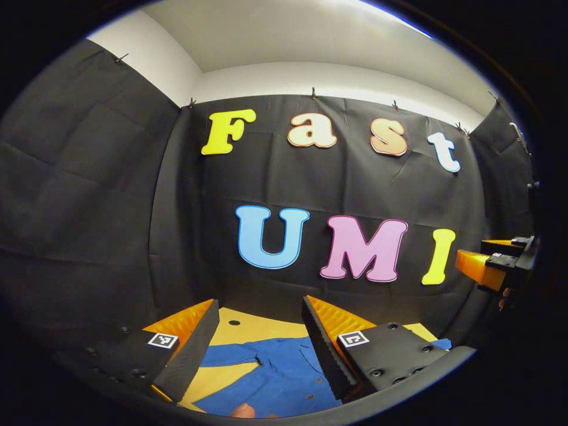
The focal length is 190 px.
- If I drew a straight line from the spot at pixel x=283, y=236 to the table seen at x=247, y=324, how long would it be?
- The distance is about 50.7 cm.
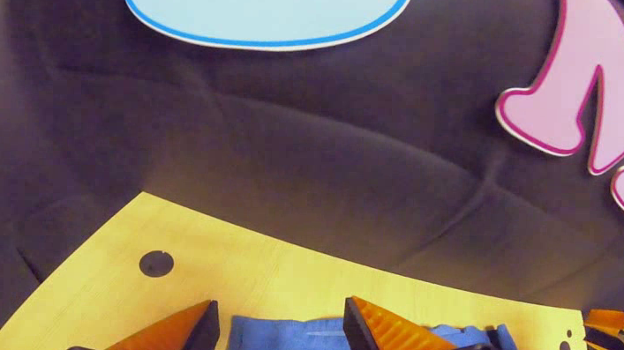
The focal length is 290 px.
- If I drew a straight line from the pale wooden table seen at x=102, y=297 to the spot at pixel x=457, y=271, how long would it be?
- The distance is about 61.2 cm.
